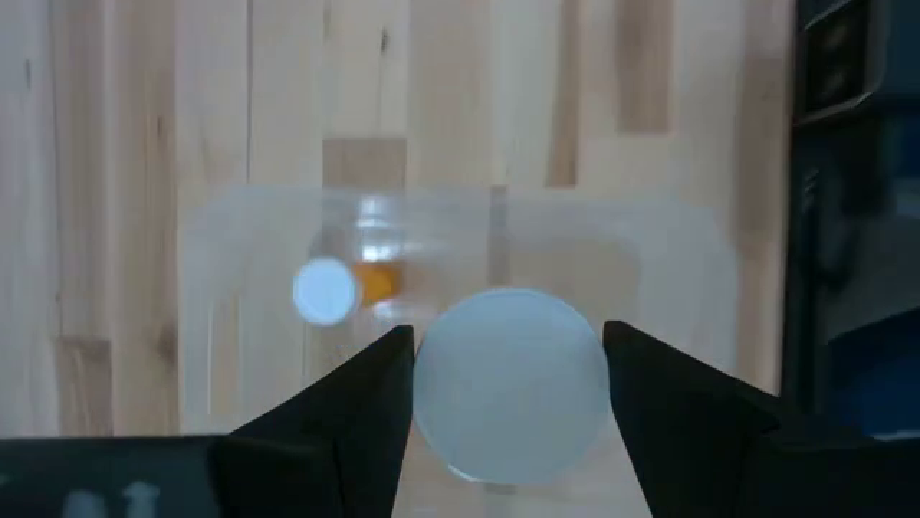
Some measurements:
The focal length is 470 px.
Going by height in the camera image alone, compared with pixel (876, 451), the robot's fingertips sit higher.
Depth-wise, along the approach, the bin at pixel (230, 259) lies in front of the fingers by 144 mm.
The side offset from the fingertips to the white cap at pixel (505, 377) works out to 1 mm to the left.
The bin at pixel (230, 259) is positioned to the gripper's left.
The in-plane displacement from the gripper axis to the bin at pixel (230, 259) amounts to 140 mm to the left and 30 mm down.
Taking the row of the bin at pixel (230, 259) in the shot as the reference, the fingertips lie below it.
